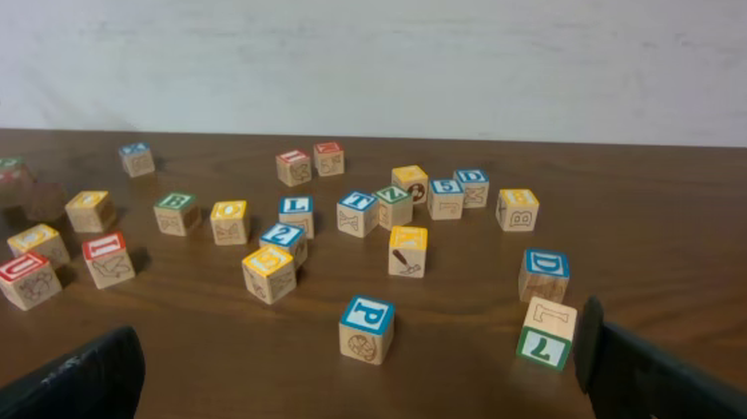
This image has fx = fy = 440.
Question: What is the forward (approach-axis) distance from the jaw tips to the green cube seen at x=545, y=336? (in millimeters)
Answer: about 146 mm

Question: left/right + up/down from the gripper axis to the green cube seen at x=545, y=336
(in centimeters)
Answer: 12.0 cm right, then 11.9 cm down

